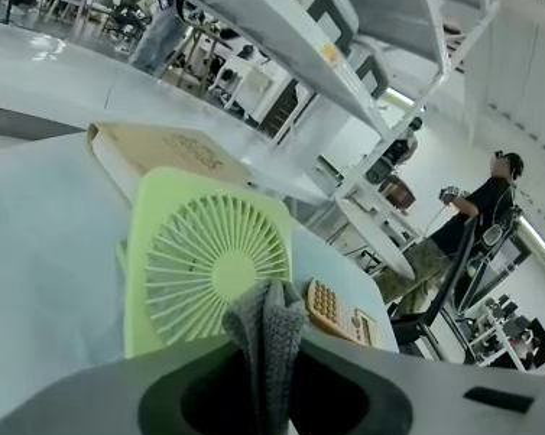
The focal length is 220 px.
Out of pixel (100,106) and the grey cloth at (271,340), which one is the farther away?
Pixel (100,106)
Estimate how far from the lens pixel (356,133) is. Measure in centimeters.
426.0 centimeters
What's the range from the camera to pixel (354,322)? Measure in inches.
11.6 inches
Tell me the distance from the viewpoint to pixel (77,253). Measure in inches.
5.8 inches
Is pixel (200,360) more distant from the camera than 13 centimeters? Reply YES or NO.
NO
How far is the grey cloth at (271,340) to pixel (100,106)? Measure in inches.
21.0 inches
